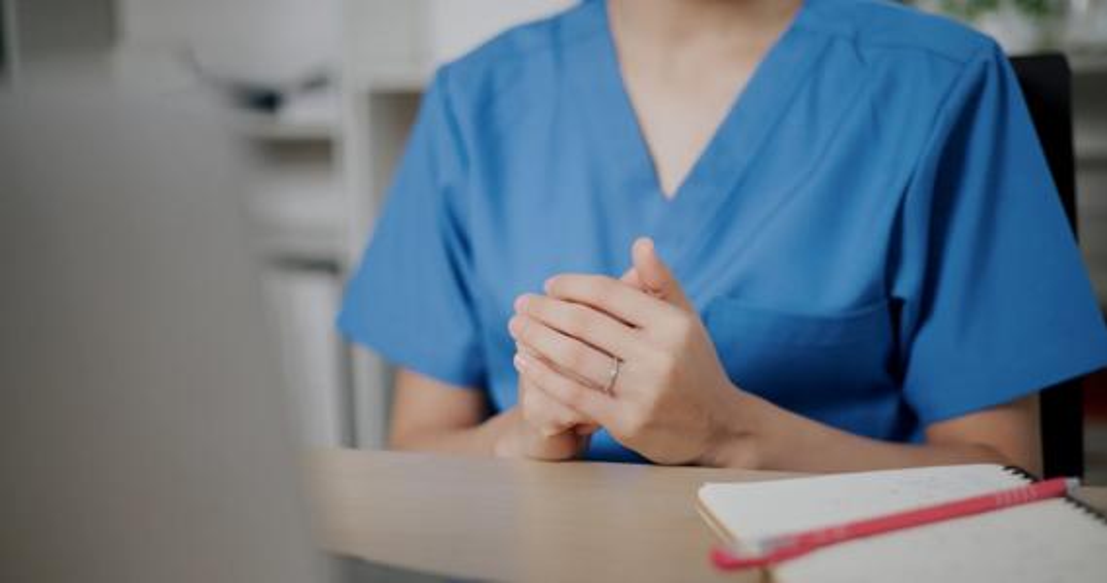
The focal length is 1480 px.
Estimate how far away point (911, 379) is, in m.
0.91
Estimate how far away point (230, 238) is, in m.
0.43
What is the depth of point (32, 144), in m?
0.42
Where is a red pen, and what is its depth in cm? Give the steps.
Location: (880, 525)
Opposite edges: (713, 560), (1078, 482)
Span in the image = √((1078 - 713)² + (560 - 482)²) = 373 px
Actual span ≈ 15.0 cm
Distance = focal length · actual span / span in the image = 1480 · 15.0 / 373 = 59.5 cm
